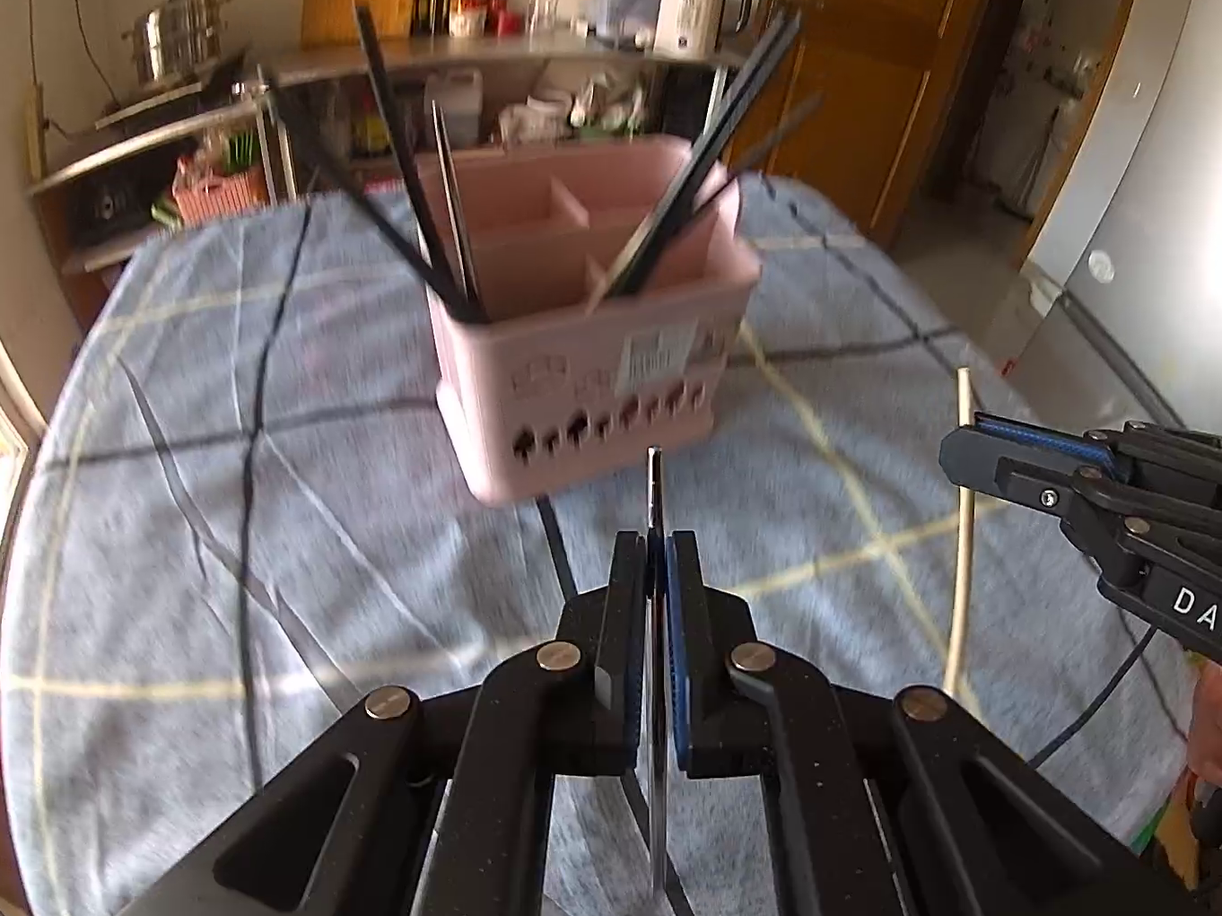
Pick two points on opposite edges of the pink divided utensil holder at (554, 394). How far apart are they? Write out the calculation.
True size ≈ 17.3 cm
Edges: (581, 145), (610, 470)
Apparent size = sqrt((610 - 581)^2 + (470 - 145)^2) = 326 px
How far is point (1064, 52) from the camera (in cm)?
233.1
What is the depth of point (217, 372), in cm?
28.6
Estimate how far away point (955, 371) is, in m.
0.406
